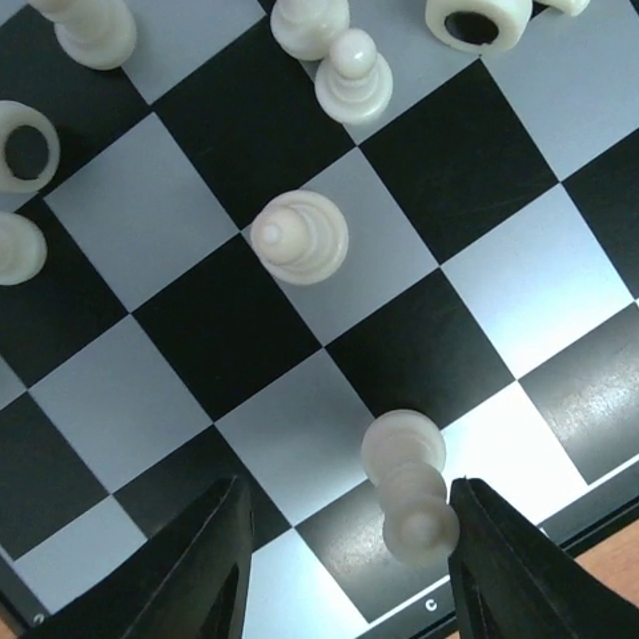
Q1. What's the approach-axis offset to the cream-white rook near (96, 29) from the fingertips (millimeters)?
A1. 43 mm.

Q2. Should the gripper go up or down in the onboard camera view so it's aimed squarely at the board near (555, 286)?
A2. Up.

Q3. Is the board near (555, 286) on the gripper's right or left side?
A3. Right.

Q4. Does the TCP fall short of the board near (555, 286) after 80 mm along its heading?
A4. No.

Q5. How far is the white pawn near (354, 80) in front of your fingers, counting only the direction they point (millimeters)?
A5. 36 mm.

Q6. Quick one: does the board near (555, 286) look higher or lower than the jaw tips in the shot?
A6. Higher.

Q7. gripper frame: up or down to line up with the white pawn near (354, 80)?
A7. Up.

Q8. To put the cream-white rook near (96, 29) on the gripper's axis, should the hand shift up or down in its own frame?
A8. Up.

